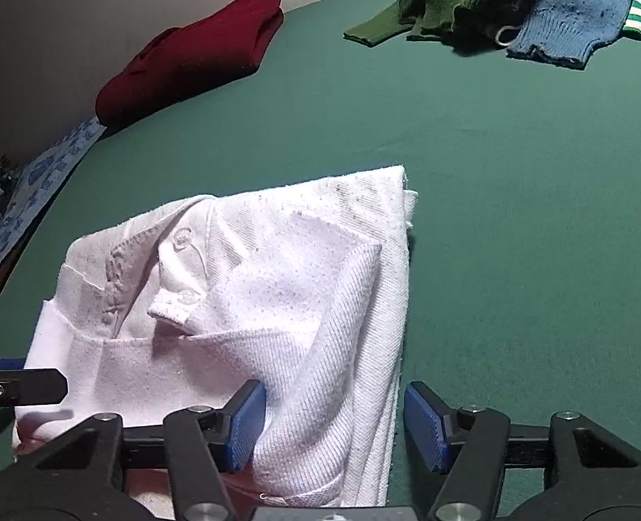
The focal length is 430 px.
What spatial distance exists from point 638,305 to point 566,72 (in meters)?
0.204

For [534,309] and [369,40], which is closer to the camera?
[534,309]

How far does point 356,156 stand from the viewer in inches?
11.23

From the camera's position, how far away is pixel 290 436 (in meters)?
0.132

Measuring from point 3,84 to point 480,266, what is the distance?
1092 mm

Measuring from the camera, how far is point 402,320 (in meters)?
0.170

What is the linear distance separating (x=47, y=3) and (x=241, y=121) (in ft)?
2.059

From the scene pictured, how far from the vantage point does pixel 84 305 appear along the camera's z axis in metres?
0.243

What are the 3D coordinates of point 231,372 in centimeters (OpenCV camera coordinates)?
(-3.7, 4.6, 17.1)

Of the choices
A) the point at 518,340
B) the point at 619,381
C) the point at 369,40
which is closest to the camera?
the point at 619,381

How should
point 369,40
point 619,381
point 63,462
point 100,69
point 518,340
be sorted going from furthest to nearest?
point 100,69 > point 369,40 > point 518,340 > point 619,381 > point 63,462

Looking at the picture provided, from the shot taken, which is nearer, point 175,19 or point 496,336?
point 496,336

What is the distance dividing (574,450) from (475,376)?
0.097 meters

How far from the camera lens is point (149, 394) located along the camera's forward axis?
194mm

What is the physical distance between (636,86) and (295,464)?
1.039 feet

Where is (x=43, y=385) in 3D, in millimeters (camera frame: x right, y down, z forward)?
(-147, 63, 185)

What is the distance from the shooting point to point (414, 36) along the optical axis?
37.1cm

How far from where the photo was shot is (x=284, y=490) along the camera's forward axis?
0.129 metres

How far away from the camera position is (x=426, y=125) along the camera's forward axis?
0.279 m

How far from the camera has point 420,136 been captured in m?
0.275

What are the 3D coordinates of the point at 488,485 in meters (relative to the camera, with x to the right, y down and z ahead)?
(0.028, 0.038, 0.061)

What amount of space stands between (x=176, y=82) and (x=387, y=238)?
436mm

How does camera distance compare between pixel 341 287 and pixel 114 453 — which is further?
pixel 341 287
